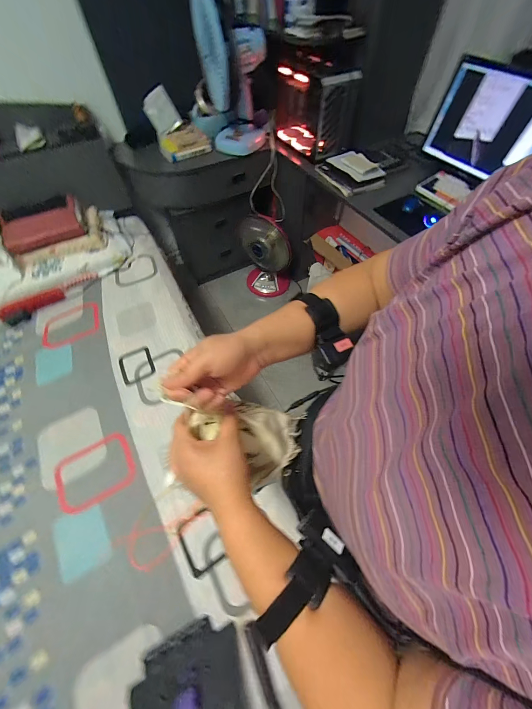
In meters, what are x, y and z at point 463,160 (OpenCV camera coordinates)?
(0.743, -0.735, 1.020)

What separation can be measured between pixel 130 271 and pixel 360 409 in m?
1.33

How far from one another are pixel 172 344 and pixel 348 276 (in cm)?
82.7

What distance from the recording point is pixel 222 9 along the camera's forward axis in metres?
1.01

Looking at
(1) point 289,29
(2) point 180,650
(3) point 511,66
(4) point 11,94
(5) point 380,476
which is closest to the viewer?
(5) point 380,476

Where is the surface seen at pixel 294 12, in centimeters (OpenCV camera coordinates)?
(10.7, -127.9, 99.2)

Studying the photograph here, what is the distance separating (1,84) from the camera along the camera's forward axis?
3.730 ft

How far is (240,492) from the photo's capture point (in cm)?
30.0

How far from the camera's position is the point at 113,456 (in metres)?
0.86

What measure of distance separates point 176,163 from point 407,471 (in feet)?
5.30

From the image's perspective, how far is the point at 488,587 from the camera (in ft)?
0.44

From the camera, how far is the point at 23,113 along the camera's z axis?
1.25m

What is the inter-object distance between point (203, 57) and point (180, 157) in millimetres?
388

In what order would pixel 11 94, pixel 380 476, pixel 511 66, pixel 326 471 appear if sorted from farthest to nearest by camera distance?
pixel 11 94 > pixel 511 66 > pixel 326 471 > pixel 380 476

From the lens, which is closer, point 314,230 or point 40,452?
point 40,452

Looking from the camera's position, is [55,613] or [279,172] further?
[279,172]

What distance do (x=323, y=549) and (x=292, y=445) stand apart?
0.477 ft

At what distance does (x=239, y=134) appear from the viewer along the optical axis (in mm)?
1412

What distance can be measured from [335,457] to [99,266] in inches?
56.12

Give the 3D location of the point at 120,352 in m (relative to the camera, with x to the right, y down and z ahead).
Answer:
(-0.552, -0.011, 1.047)

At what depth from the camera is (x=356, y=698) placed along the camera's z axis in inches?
8.41

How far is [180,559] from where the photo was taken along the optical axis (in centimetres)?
70.4
